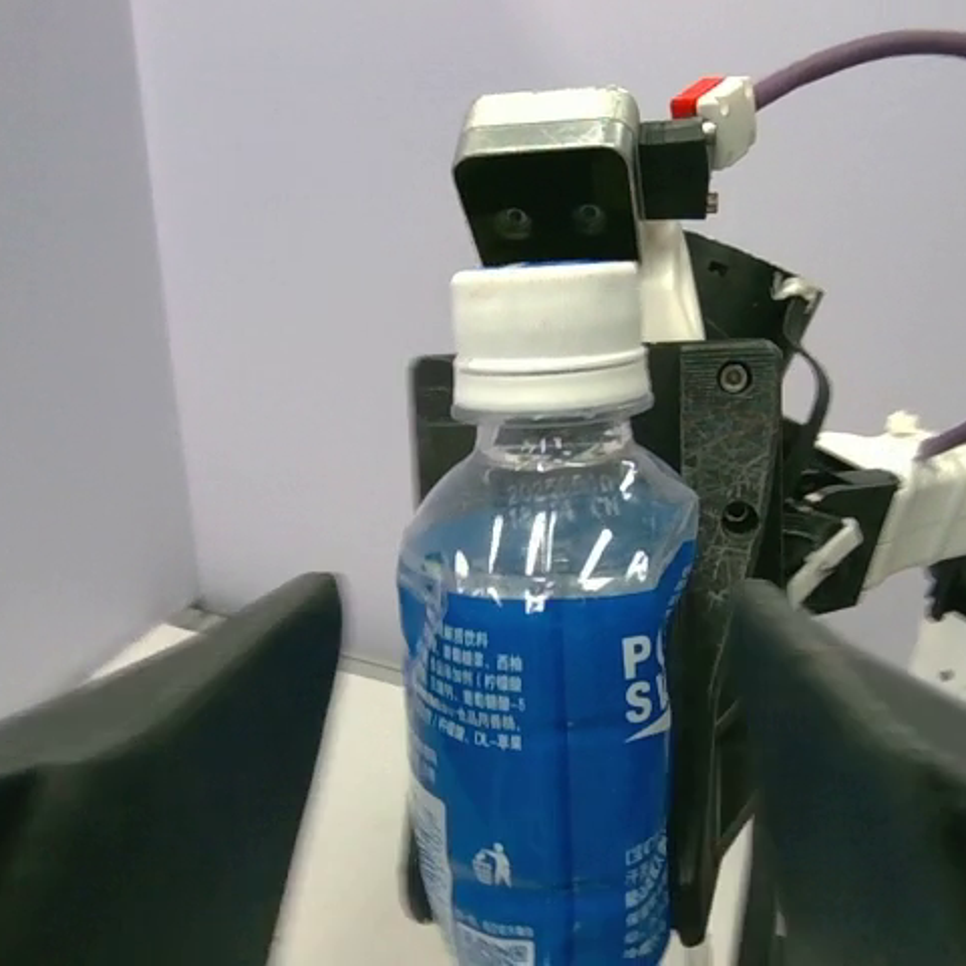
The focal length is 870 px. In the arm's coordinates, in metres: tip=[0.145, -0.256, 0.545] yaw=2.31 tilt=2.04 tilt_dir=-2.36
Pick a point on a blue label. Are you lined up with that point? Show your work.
Blue label: pixel (536, 673)
Spot straight below the gripper: (534, 592)
Error right in the image ≈ 0.002 m
Error up in the image ≈ -0.025 m
Image right, in the arm's axes = (cos(yaw), sin(yaw)) = (cos(2.31), sin(2.31)) = (-0.674, 0.739)
Image up, in the arm's axes = (-sin(yaw), cos(yaw)) = (-0.739, -0.674)
Move = error right × image right + error up × image up = 0.002 × (-0.674, 0.739) + (-0.025) × (-0.739, -0.674) = (0.017, 0.018) m
Target = tip + move = (0.145, -0.256) + (0.017, 0.018) = (0.162, -0.238) m
Distance to move = √(0.017² + 0.018²) = 0.025 m
Lined up (within 0.02 m)? 0.025 ≥ 0.02, so no
